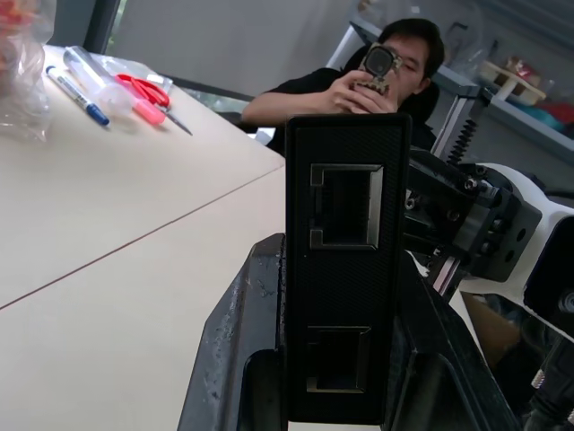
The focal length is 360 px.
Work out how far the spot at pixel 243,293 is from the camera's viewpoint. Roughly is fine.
7 cm.
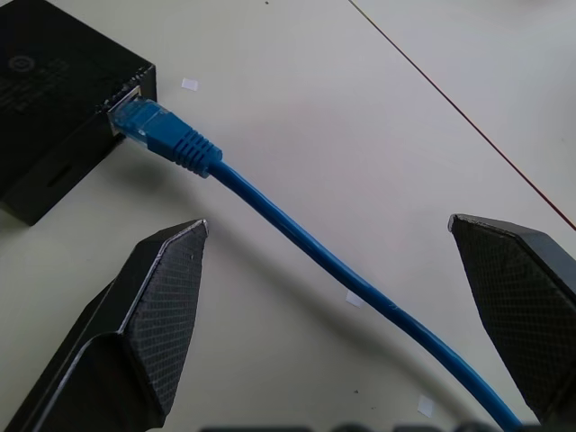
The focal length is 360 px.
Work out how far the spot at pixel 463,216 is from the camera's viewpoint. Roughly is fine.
10 cm.
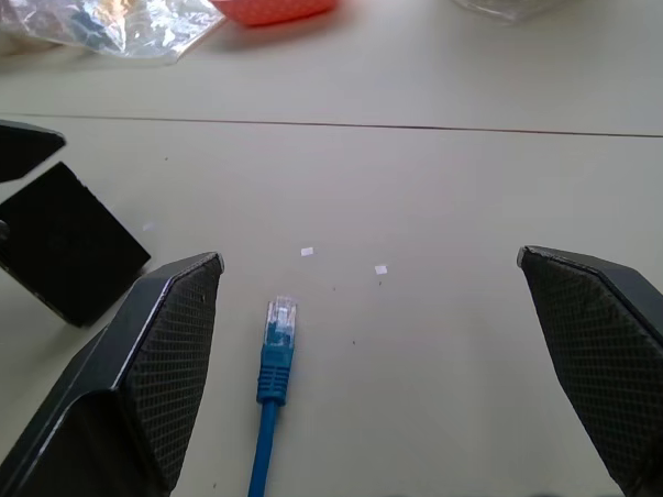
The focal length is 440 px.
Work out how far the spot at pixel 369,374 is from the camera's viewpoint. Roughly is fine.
15 cm.
